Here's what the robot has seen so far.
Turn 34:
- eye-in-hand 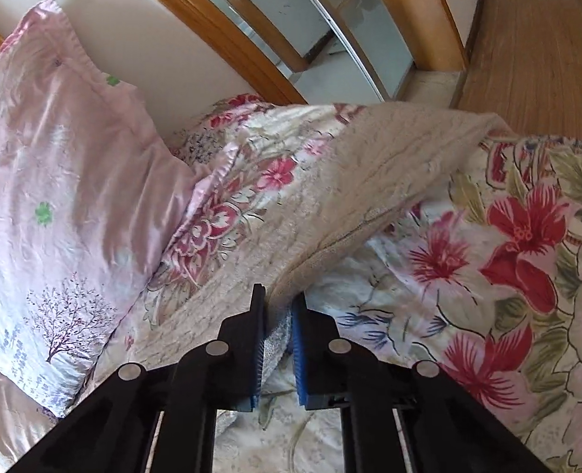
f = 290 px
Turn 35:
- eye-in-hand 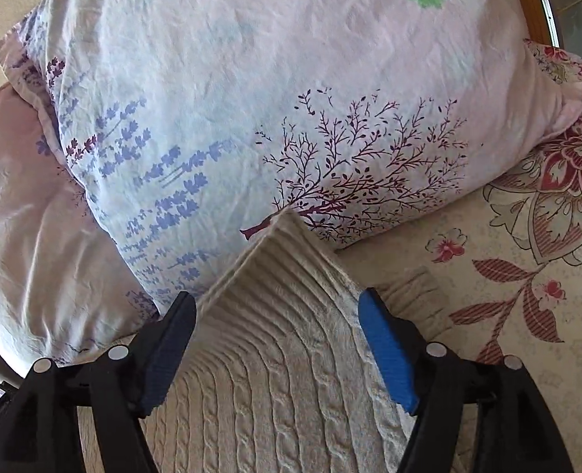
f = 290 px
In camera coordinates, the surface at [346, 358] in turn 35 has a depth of 13.6 centimetres.
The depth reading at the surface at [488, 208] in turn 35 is 15.7 centimetres.
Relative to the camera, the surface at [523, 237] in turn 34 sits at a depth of 9.1 centimetres.
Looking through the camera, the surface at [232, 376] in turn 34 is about 7.3 centimetres away.
